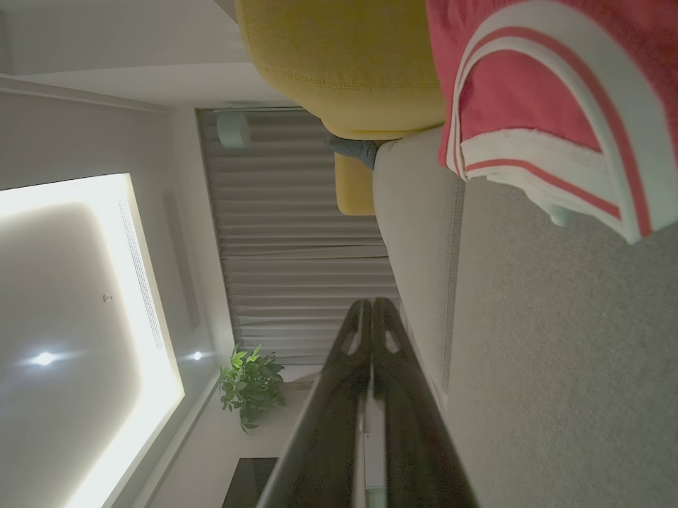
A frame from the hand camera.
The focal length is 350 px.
The distance between the lens and point 24,195 is 2.1 meters.
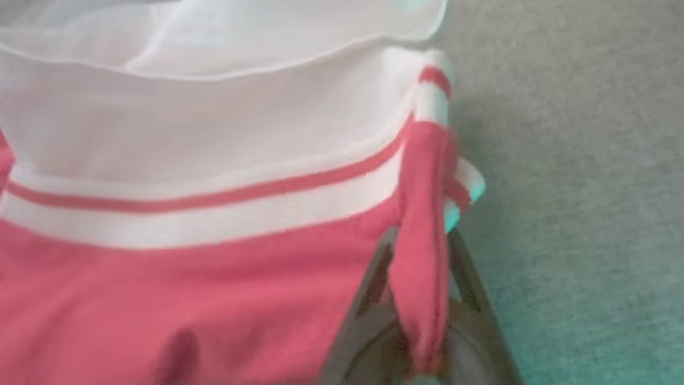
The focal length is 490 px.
The distance between the lens and point 613,241 is 0.1 meters.
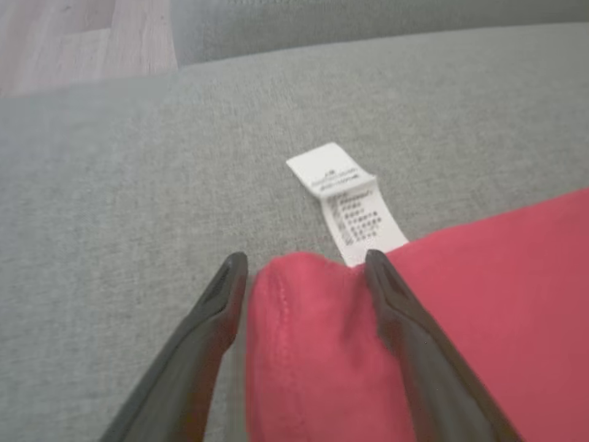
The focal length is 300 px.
The distance between the lens and point 339,255 is 0.1 meters.
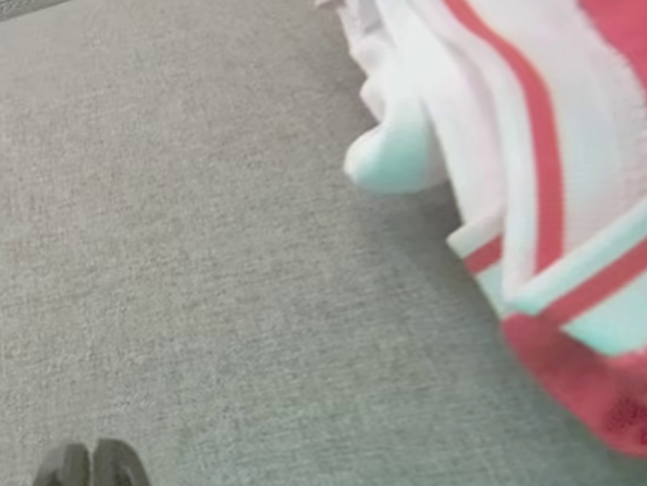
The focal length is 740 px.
The distance between the lens and point 153,231 is 0.2 meters.
